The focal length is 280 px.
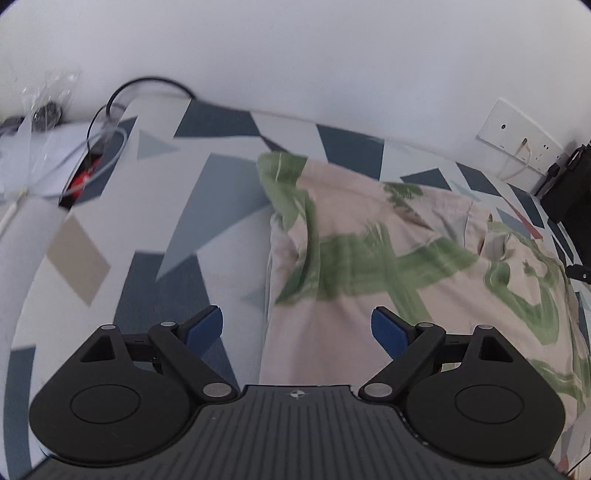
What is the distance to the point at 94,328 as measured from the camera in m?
0.158

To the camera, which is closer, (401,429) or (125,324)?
(401,429)

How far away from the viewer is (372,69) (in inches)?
12.30

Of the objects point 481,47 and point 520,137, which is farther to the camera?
point 520,137

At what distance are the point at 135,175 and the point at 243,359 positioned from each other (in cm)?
21.4

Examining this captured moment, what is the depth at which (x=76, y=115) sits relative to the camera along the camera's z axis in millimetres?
290

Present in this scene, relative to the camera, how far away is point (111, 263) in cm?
19.2

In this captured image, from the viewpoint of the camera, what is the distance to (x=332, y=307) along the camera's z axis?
0.188 m

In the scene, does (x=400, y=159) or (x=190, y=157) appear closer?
(x=190, y=157)

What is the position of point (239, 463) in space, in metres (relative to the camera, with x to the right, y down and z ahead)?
(-0.010, 0.040, 0.038)

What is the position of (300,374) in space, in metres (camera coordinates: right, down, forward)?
(0.003, 0.081, 0.160)

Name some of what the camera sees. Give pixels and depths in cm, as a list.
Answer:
- geometric-patterned tablecloth (207, 206): 24.3 cm
- pink-and-green leaf-print cotton shirt (388, 251): 23.1 cm

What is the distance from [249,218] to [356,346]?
0.139 m

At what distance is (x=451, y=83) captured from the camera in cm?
31.8

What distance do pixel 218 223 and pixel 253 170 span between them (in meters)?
0.079

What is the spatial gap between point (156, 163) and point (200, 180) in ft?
0.200

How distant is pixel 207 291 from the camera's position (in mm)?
197

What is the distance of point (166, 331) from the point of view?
8.9 cm
